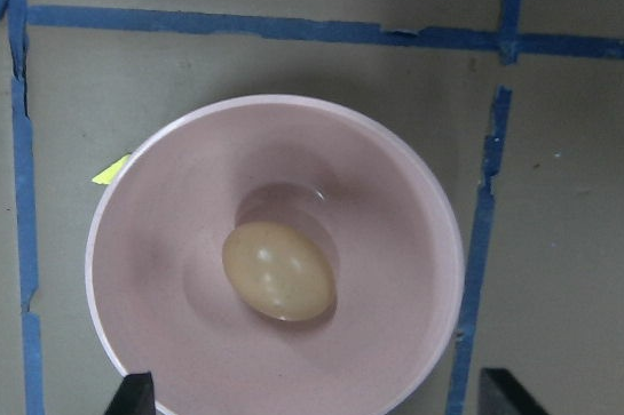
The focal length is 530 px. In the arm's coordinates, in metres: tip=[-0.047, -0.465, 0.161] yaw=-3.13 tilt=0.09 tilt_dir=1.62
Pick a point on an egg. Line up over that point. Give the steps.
Egg: pixel (276, 268)
Spot straight below the gripper: (298, 283)
Error right in the picture ≈ -0.010 m
Error up in the picture ≈ 0.007 m
Picture right, in the arm's axes = (cos(yaw), sin(yaw)) = (cos(-3.13), sin(-3.13)) = (-1.000, -0.012)
Picture up, in the arm's axes = (-sin(yaw), cos(yaw)) = (0.012, -1.000)
Move = error right × picture right + error up × picture up = -0.010 × (-1.000, -0.012) + 0.007 × (0.012, -1.000) = (0.010, -0.007) m
New position = tip + move = (-0.047, -0.465) + (0.010, -0.007) = (-0.037, -0.472) m
Distance to move = √(0.010² + (-0.007)²) = 0.012 m
Lined up already (within 0.02 m)? 0.012 < 0.02, so yes
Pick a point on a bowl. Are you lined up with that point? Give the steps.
Bowl: pixel (243, 376)
Spot straight below the gripper: (298, 283)
Error right in the picture ≈ -0.027 m
Error up in the picture ≈ -0.047 m
Picture right, in the arm's axes = (cos(yaw), sin(yaw)) = (cos(-3.13), sin(-3.13)) = (-1.000, -0.012)
Picture up, in the arm's axes = (-sin(yaw), cos(yaw)) = (0.012, -1.000)
Move = error right × picture right + error up × picture up = -0.027 × (-1.000, -0.012) + (-0.047) × (0.012, -1.000) = (0.026, 0.047) m
New position = tip + move = (-0.047, -0.465) + (0.026, 0.047) = (-0.021, -0.418) m
Distance to move = √(0.026² + 0.047²) = 0.054 m
Lined up (within 0.02 m)? 0.054 ≥ 0.02, so no
